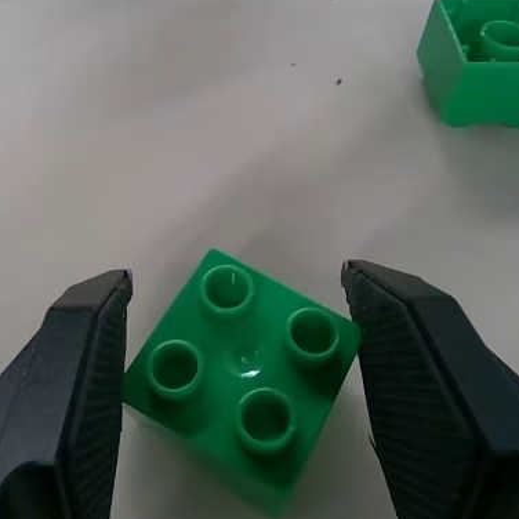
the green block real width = 3 centimeters.
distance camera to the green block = 9 centimeters.
